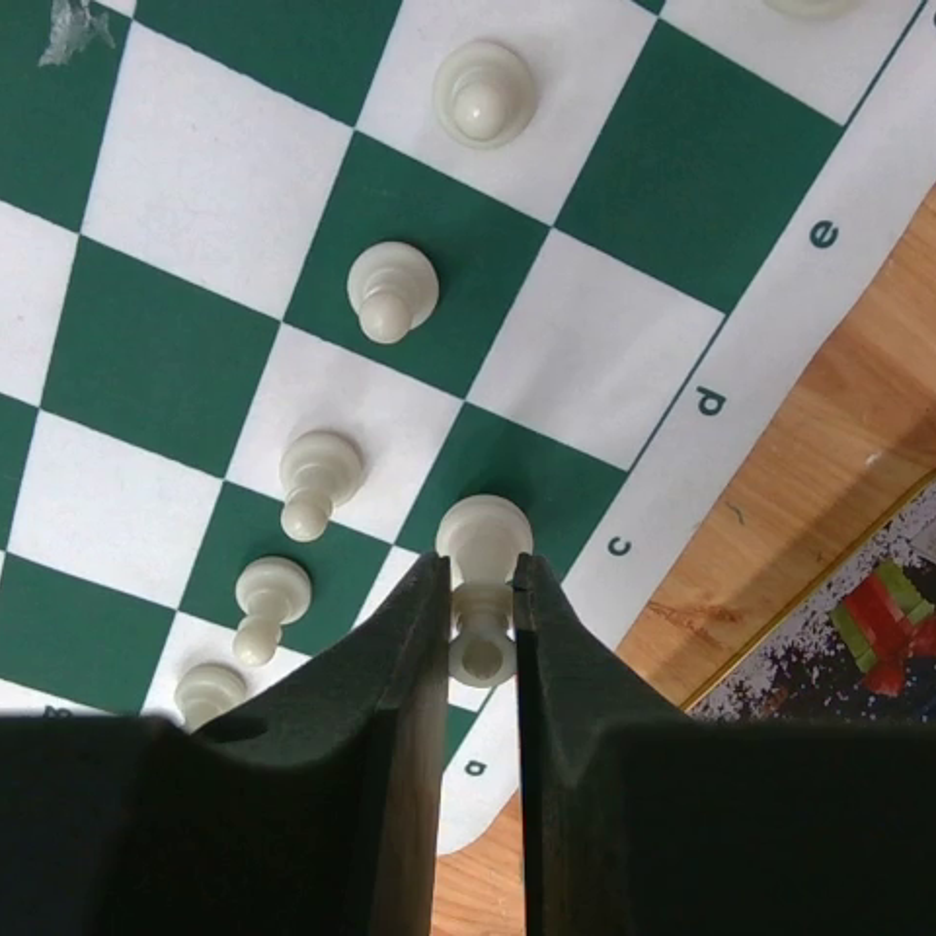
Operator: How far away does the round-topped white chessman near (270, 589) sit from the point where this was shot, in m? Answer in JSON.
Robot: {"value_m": 0.176}
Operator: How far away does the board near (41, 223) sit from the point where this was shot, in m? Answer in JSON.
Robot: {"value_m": 0.144}
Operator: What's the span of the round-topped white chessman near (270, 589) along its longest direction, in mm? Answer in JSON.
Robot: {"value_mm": 22}
